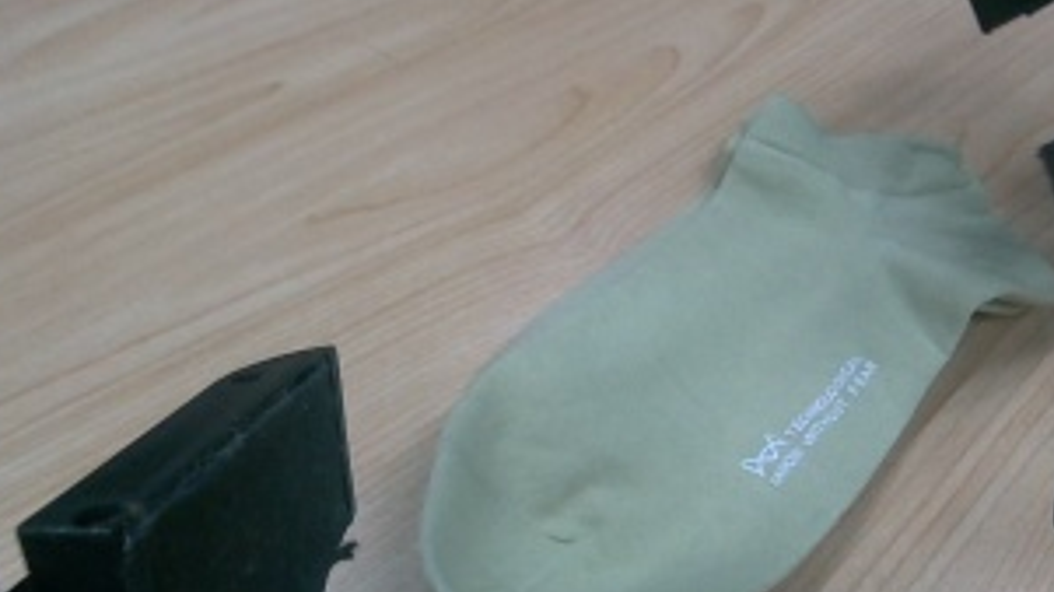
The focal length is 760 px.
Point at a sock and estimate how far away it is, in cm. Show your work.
Pixel: (716, 425)
Endpoints: (592, 278), (829, 531)
Apparent size = sqrt((829 - 592)^2 + (531 - 278)^2) = 347 px
Real size ≈ 8.5 cm
Depth = focal length * real size / apparent size = 760 * 8.5 / 347 = 18.6 cm
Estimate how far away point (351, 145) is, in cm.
22.8
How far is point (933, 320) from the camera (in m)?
0.191
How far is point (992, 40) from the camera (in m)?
0.302
